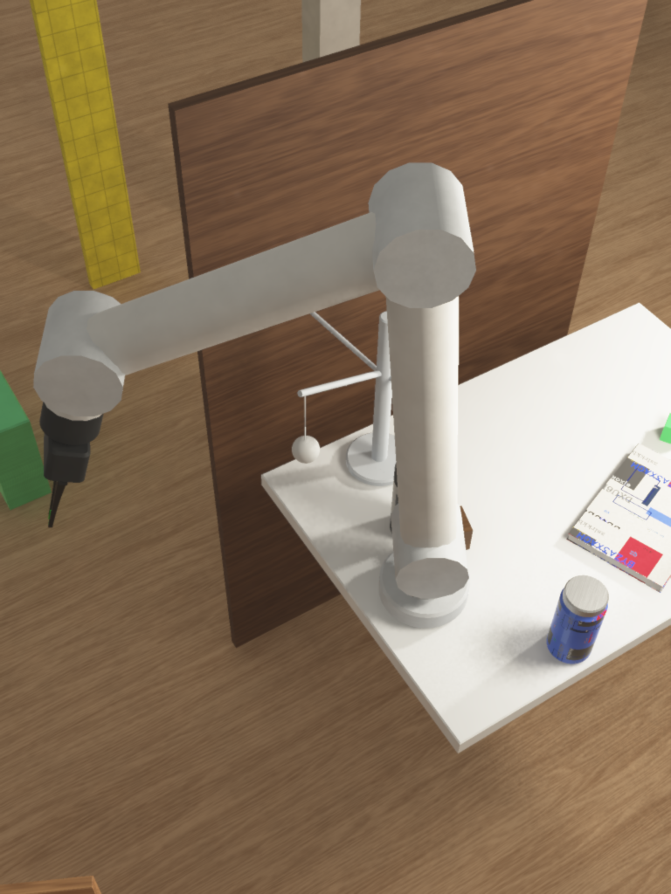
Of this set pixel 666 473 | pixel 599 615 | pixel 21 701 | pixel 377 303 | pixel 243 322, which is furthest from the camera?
pixel 21 701

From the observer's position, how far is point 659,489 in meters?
1.656

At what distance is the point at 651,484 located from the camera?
1662 mm

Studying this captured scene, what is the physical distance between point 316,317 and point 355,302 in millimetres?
188

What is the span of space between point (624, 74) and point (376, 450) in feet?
2.477

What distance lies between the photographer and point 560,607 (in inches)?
55.24

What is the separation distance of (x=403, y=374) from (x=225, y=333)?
0.198 m

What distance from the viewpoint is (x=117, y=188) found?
293.0cm

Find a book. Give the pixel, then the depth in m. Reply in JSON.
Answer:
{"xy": [632, 519], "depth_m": 1.616}

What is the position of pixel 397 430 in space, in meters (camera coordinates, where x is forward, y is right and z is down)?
(1.261, 0.073, -0.019)

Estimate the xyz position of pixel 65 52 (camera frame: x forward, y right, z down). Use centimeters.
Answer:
(258.8, -65.6, -95.7)

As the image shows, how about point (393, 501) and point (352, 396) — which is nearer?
point (393, 501)

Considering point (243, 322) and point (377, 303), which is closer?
point (243, 322)

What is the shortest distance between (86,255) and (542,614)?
1967 mm

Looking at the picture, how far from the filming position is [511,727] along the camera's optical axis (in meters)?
2.232

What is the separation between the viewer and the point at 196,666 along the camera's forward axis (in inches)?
91.24

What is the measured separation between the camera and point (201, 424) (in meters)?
2.781

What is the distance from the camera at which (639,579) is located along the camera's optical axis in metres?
1.564
